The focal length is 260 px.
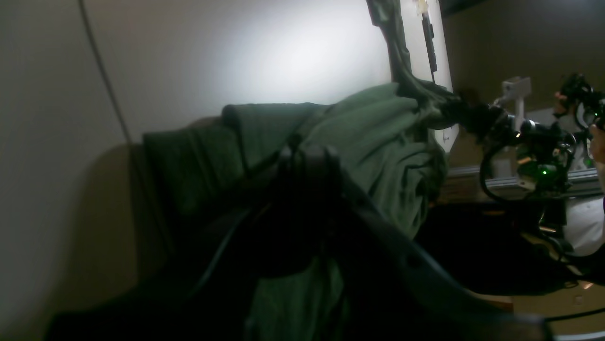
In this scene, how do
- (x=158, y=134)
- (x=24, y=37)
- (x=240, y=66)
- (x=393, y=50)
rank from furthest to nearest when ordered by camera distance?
(x=393, y=50) > (x=240, y=66) > (x=158, y=134) > (x=24, y=37)

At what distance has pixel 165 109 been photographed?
124 mm

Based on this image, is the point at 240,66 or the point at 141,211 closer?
the point at 141,211

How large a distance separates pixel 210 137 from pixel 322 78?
13.1 cm

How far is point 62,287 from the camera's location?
9.1 cm

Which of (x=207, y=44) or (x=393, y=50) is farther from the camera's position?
(x=393, y=50)

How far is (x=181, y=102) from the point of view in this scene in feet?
0.43

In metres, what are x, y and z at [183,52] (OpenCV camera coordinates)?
(-0.064, -0.062, 0.132)

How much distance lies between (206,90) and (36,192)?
0.09 metres

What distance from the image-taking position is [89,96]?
0.10 meters

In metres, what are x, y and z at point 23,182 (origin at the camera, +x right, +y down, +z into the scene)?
(-0.096, 0.003, 0.085)

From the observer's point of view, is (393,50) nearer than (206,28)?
No

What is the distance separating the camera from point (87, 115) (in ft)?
0.33

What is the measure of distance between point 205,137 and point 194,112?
15 mm

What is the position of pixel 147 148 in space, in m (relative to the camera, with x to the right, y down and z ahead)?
(-0.073, -0.011, 0.116)

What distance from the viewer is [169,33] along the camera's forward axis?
127 mm

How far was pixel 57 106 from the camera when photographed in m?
0.09

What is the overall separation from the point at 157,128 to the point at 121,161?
2.2 cm

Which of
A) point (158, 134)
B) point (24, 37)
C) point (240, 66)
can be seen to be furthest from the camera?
point (240, 66)

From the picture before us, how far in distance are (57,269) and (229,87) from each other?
0.379 feet

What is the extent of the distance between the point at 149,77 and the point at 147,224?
0.07 metres

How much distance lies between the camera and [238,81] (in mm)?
160

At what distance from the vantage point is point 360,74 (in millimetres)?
286
